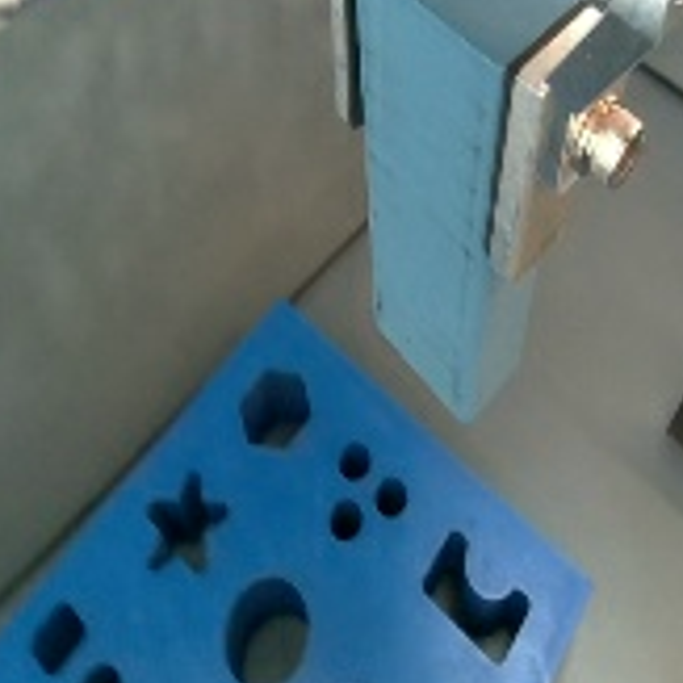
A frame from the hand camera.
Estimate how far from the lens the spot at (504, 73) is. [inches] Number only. 4.2
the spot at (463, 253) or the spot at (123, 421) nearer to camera spot at (463, 253)
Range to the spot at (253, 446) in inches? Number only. 16.4
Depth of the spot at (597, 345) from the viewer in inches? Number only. 17.6
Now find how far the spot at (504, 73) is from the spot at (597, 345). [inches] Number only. 14.8
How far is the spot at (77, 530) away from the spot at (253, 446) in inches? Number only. 4.4
